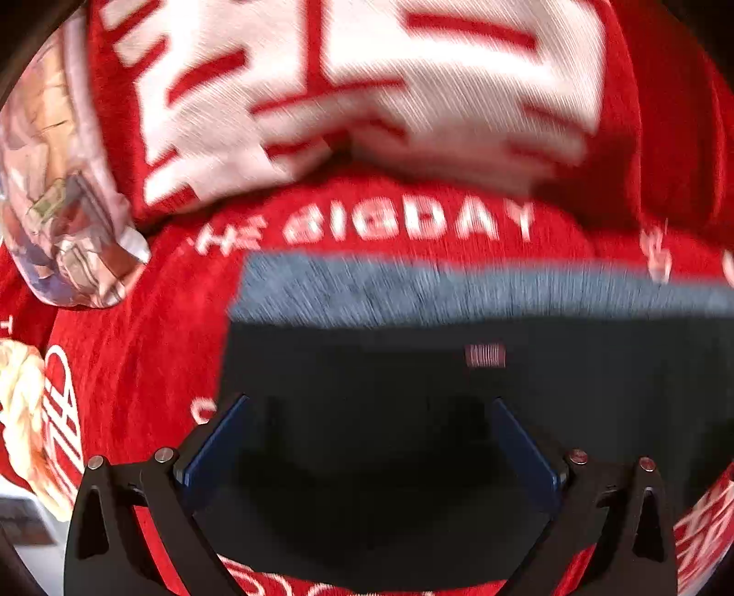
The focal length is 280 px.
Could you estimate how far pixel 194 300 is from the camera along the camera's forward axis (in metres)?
0.189

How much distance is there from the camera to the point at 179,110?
0.130 metres

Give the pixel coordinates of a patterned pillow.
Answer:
(60,193)

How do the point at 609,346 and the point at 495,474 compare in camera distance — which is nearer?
the point at 495,474

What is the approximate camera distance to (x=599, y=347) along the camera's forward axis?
137 millimetres

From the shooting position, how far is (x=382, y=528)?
4.23 inches

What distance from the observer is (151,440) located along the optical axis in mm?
153

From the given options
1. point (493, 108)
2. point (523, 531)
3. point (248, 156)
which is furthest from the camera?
point (248, 156)

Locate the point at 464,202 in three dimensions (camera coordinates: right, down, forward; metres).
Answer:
(0.074, -0.086, 0.202)

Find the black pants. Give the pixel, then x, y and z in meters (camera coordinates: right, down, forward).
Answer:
[390, 404], at (0.010, 0.044, 0.132)

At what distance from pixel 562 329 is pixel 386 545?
153 mm

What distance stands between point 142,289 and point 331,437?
219mm

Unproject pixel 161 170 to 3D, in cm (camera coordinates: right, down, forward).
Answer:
(-16.8, -11.5, 16.1)

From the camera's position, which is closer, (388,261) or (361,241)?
(388,261)

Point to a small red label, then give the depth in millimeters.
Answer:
(485, 355), 136 millimeters

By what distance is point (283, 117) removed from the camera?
14.9 cm

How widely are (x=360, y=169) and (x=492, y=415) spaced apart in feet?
0.675

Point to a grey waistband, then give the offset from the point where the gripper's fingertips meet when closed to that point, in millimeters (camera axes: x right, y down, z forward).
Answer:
(458, 293), offset (45, -44, 7)

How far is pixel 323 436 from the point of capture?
0.421 feet

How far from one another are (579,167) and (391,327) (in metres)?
0.182

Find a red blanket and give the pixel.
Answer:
(137, 358)

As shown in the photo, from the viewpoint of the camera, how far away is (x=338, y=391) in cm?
13.6
